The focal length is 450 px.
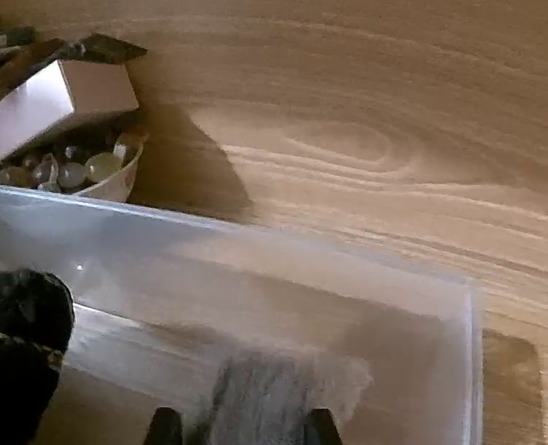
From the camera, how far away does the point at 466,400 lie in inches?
4.68

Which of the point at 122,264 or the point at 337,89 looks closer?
the point at 122,264

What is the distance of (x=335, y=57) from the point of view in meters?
0.25

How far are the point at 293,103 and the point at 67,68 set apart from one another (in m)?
0.13

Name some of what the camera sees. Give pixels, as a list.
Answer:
- clear bag [259, 430]
- clear plastic bin [467, 386]

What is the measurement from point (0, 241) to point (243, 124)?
0.17 metres

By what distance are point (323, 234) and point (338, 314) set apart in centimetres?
13.2

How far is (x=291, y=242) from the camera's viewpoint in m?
0.17

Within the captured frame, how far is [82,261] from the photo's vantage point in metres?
0.21

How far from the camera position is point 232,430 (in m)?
0.11

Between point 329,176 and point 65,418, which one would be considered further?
point 329,176

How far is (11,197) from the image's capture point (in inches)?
7.71

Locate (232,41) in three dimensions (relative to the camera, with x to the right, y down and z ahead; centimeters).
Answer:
(-2.3, -11.1, 25.7)

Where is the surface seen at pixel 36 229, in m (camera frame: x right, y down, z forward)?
(-0.119, -0.001, 0.206)

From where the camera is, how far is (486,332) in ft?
0.77

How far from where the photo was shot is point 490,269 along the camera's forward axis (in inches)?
11.07

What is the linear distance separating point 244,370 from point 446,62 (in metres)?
0.20

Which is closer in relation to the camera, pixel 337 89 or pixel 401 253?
pixel 337 89
